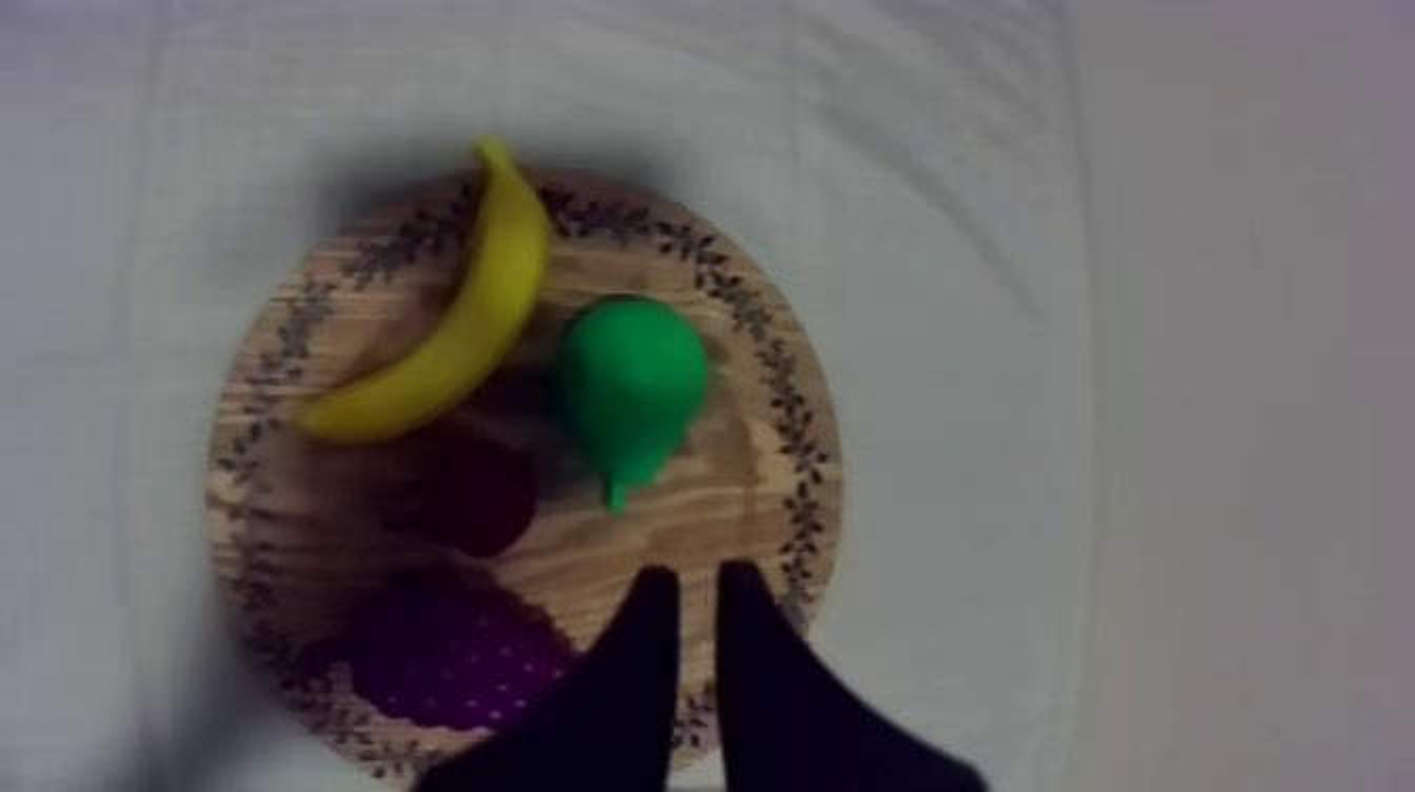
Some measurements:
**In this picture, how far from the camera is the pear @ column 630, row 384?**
0.336m, roughly.

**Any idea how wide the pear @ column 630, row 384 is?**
It's about 0.066m across.

